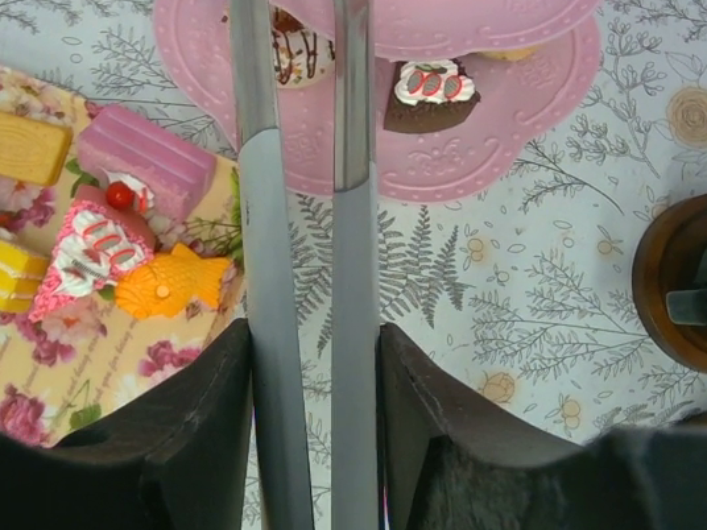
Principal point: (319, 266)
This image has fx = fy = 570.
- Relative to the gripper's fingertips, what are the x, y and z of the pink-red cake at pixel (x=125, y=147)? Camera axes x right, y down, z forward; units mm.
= (-99, -80, 145)
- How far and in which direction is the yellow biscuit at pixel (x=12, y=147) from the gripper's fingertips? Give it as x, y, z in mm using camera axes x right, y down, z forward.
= (-170, -85, 166)
